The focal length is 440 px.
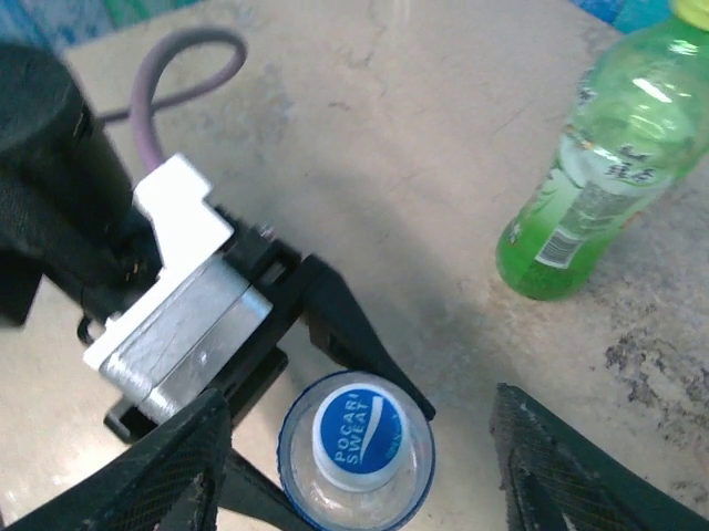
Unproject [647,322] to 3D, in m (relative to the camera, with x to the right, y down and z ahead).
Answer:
(0.217, 0.044, 0.319)

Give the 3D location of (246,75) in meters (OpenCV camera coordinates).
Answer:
(-0.116, -0.200, 0.462)

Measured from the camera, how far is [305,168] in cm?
39.5

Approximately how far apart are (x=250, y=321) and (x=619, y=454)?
0.275m

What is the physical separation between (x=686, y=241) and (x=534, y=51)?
0.262 meters

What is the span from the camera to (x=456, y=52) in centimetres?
47.8

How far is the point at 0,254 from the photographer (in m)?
0.189

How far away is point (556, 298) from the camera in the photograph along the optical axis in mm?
330

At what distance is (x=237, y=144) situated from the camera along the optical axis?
1.352 feet

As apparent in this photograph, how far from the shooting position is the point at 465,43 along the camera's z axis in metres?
0.486

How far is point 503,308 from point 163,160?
0.875ft

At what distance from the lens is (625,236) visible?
35.7cm

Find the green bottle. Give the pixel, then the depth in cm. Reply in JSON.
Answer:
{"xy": [586, 187], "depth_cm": 22.7}

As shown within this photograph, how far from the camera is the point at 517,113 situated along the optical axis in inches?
16.90

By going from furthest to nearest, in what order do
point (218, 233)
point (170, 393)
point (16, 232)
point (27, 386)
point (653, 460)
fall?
point (27, 386) → point (653, 460) → point (16, 232) → point (218, 233) → point (170, 393)

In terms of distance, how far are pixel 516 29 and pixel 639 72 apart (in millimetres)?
374

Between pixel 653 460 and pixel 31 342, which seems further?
pixel 31 342

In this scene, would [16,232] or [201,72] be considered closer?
[16,232]
